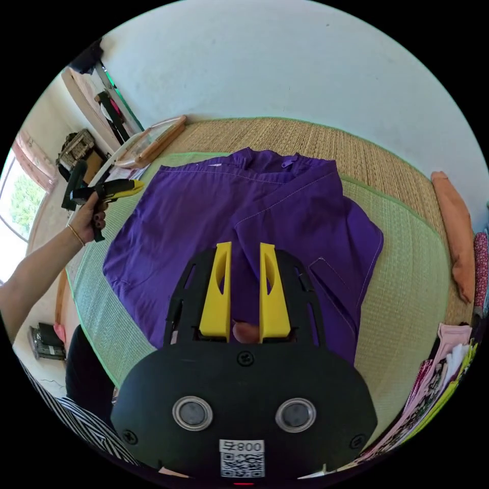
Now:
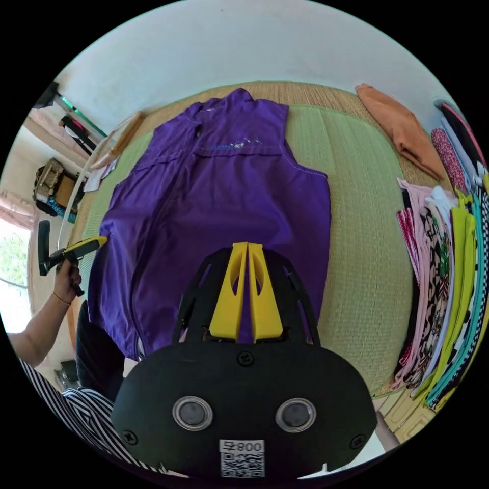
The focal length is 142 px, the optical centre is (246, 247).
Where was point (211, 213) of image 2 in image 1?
hidden
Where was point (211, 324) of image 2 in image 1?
on the gripper
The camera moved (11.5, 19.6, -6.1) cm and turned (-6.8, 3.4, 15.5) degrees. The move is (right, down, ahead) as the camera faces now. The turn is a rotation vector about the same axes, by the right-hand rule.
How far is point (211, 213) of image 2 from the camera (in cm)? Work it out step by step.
Match in image 1: hidden, so can't triangulate
Estimated depth ~ 26.1 cm
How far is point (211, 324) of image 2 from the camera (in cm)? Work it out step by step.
Match in image 1: it moves with the camera, so can't triangulate
Estimated depth ~ 6.1 cm
